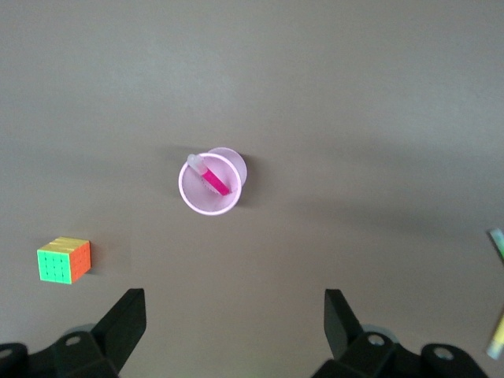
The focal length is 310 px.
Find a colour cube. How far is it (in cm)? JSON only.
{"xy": [64, 261], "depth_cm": 52.9}
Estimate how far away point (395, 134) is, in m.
0.484
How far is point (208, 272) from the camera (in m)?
0.577
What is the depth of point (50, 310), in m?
0.633
